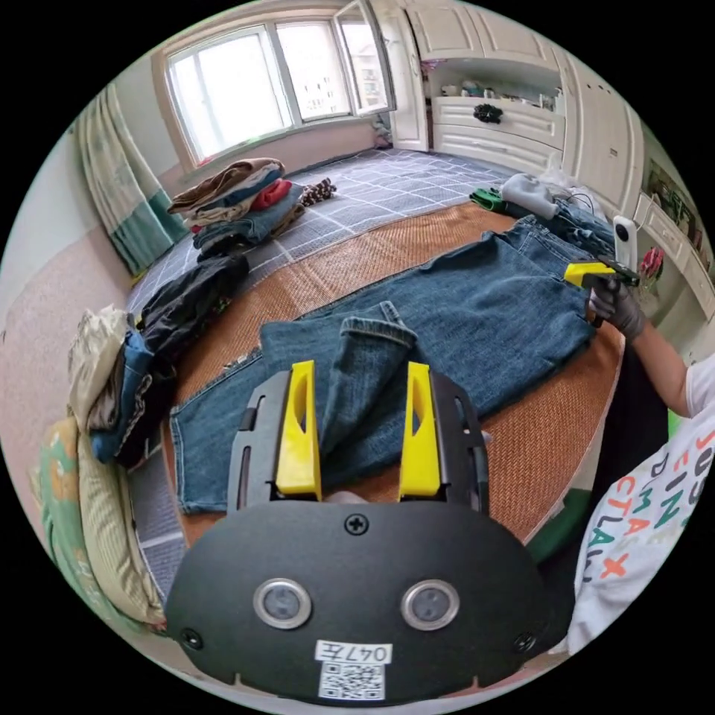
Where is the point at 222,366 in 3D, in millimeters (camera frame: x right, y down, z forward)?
(-327, 6, 440)

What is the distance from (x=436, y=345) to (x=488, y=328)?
0.11 m

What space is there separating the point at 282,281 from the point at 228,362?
286 millimetres

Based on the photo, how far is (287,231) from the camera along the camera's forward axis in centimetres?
79.4

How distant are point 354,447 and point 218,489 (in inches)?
10.58

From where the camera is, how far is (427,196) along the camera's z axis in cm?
83.4

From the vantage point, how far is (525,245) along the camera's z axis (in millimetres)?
485

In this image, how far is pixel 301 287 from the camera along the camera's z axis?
54.6cm

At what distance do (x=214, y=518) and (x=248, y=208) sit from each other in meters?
0.96

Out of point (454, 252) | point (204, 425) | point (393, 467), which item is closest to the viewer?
point (393, 467)

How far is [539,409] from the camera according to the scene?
0.892 ft

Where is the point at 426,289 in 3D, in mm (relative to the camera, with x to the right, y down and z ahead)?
(156, -171, 454)

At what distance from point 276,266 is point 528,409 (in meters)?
0.78

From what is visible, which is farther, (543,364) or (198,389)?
(198,389)

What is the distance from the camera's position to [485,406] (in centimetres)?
29.2

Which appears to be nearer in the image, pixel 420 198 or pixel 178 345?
pixel 178 345

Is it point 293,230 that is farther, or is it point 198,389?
point 293,230

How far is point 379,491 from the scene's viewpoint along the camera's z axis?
0.842ft

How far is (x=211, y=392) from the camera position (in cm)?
39.8

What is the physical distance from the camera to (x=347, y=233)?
68.6cm

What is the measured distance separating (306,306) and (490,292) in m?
0.44

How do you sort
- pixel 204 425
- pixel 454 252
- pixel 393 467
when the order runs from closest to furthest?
1. pixel 393 467
2. pixel 204 425
3. pixel 454 252

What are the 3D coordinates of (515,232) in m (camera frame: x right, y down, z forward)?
(0.538, -0.448, 0.515)
